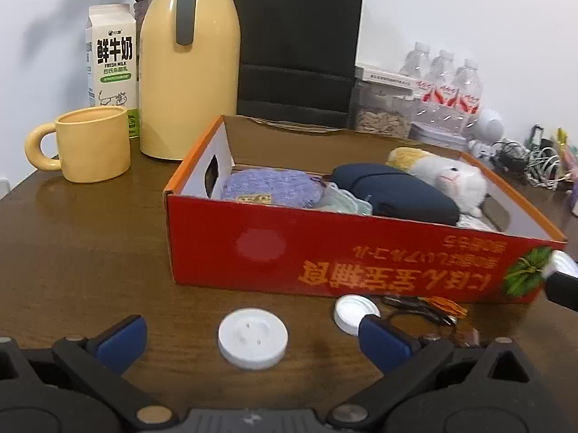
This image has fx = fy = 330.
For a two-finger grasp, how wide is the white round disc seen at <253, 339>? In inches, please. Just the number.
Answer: 1.6
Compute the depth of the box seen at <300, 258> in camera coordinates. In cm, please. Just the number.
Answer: 21.0
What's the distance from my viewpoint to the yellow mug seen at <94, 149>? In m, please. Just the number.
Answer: 0.349
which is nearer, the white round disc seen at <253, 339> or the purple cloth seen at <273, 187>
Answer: white round disc
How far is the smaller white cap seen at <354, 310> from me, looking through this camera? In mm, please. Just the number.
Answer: 209
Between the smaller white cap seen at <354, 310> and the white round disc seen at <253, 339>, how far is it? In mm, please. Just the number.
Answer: 71
